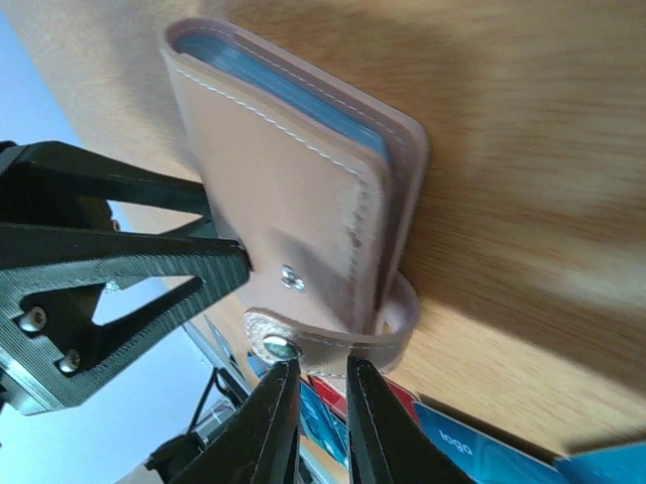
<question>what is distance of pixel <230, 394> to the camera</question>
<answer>about 56.8 centimeters</answer>
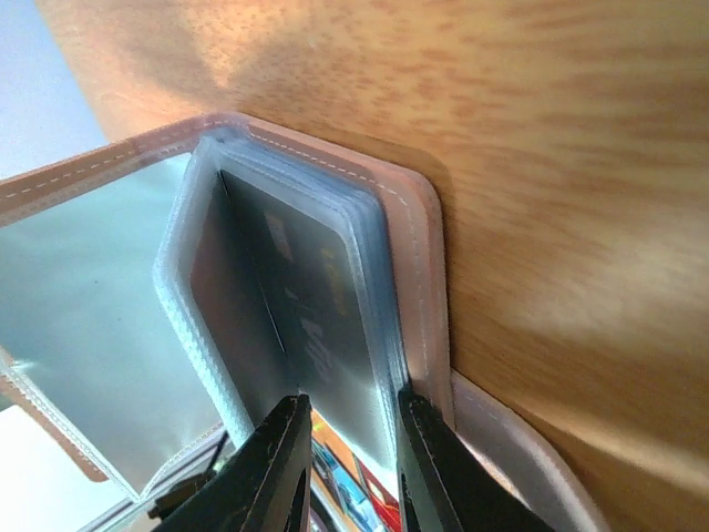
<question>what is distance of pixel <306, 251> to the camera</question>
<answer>about 8.0 centimeters</answer>
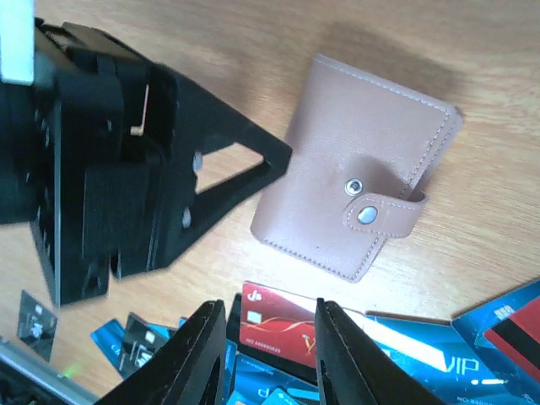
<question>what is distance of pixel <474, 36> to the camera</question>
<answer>about 14.6 centimeters</answer>
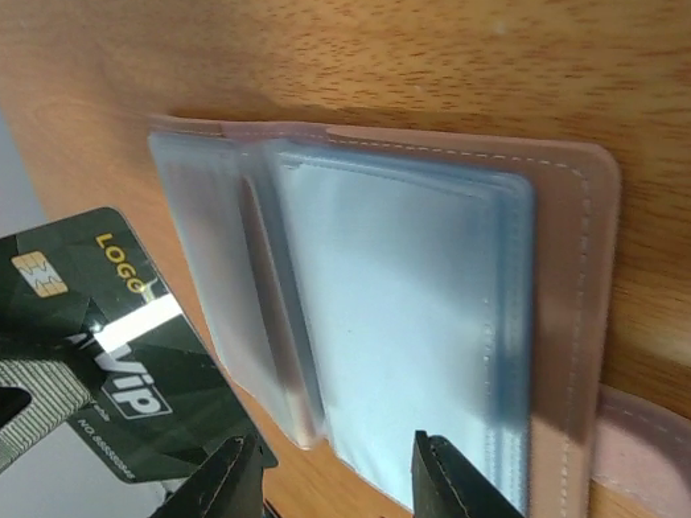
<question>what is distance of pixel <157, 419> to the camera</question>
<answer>about 13.7 centimeters</answer>
